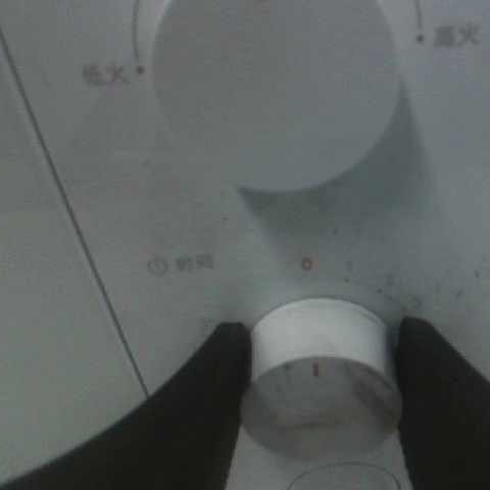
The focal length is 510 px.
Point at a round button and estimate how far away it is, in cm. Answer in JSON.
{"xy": [276, 91], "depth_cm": 7.5}
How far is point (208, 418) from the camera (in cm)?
8.3
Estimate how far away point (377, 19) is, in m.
0.071
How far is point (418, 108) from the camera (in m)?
0.094
